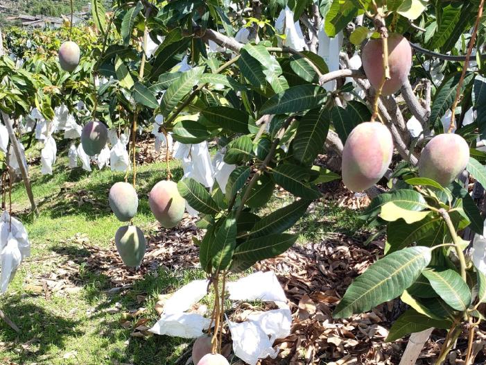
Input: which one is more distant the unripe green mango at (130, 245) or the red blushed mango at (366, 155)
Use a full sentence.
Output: Comparing how far the unripe green mango at (130, 245) and the red blushed mango at (366, 155) are from the camera, the farther is the unripe green mango.
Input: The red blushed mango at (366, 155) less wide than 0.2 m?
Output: yes
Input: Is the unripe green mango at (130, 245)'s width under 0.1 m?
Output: yes
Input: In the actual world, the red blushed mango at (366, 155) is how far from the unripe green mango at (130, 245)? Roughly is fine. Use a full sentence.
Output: The red blushed mango at (366, 155) and the unripe green mango at (130, 245) sit about 0.8 m from each other.
